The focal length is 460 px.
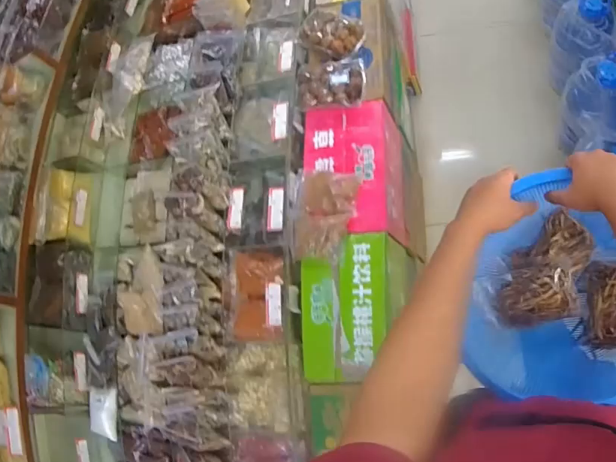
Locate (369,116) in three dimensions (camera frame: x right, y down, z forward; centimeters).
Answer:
(13.8, -26.4, 104.2)

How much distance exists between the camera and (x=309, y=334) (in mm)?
987

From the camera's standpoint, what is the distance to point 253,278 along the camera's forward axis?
101.8 cm

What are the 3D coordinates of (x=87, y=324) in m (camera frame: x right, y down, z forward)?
(-0.548, 0.230, 1.020)

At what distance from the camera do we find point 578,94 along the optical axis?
113.4cm

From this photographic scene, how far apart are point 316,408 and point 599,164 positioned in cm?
78.8

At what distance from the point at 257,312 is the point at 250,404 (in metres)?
0.213

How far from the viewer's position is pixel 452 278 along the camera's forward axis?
507mm

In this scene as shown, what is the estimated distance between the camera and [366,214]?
983 mm

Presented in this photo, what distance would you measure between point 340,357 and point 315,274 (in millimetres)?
186

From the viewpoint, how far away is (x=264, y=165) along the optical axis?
3.579 ft

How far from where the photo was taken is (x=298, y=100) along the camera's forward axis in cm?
107.3

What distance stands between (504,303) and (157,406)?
74.7 centimetres

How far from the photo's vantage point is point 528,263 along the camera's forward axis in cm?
63.6

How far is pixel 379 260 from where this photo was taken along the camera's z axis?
37.50 inches

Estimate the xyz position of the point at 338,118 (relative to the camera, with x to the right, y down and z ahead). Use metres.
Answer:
(0.069, -0.263, 1.067)
